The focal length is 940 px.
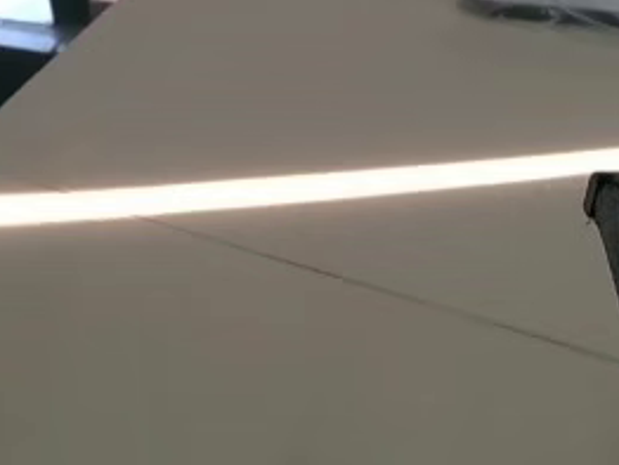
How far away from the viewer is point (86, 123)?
14.14 inches

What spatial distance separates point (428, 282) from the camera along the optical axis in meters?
0.297

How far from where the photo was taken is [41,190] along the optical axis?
1.077 feet

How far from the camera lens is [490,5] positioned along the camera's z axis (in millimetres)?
415

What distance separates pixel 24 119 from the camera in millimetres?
361

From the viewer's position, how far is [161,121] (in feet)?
1.183

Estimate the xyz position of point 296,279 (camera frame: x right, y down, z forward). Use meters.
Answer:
(-0.004, 0.014, 0.298)

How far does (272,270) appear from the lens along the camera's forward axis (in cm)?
30.0

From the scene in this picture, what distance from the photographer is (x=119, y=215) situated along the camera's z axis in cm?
31.9

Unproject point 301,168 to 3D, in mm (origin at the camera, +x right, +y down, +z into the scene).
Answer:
(-3, -23, 339)

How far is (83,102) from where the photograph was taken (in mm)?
369
